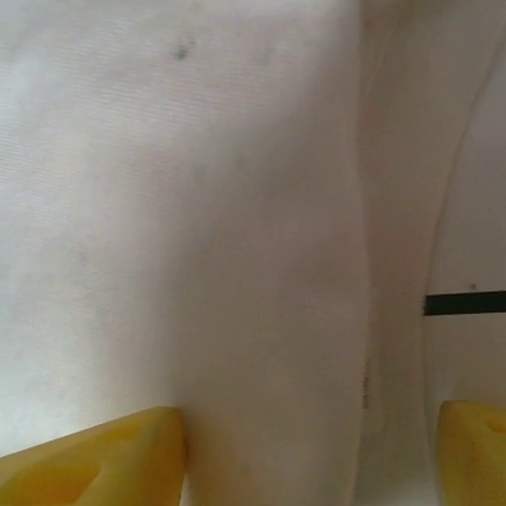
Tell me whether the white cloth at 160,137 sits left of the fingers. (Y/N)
Y
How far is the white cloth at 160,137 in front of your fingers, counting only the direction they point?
approx. 1.2 in
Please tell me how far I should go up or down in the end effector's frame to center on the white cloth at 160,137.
1.8 in up
